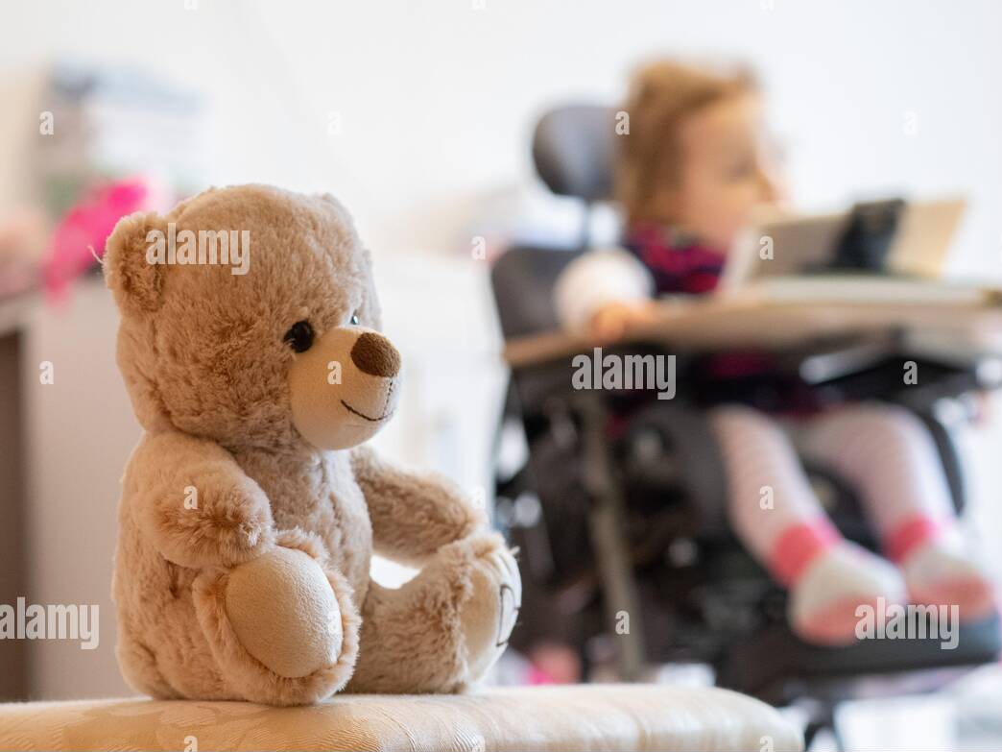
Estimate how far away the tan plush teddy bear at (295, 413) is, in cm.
153.4
